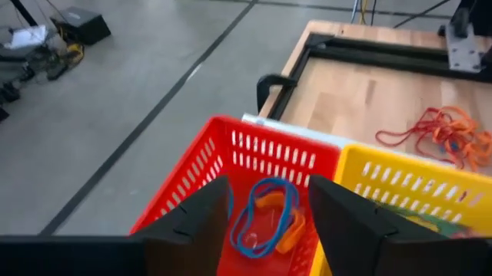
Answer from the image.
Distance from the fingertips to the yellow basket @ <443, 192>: 14.4 centimetres.
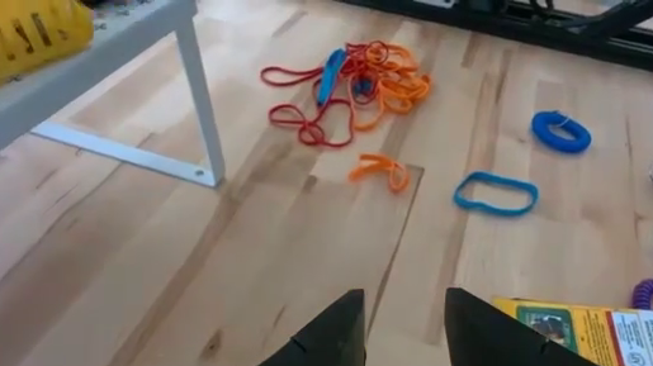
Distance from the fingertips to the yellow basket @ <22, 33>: 17.2 centimetres.
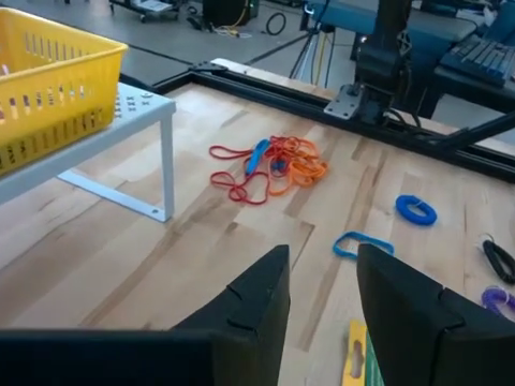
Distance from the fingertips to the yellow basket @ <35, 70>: 18.4 centimetres.
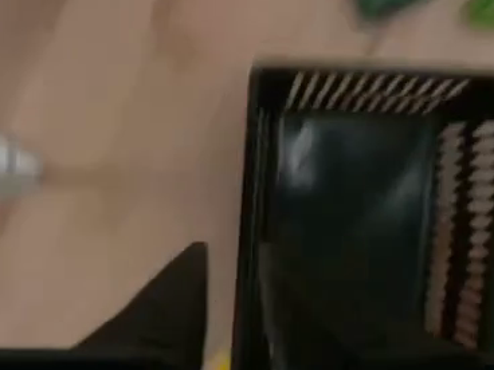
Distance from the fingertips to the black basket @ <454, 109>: 15.7 centimetres.
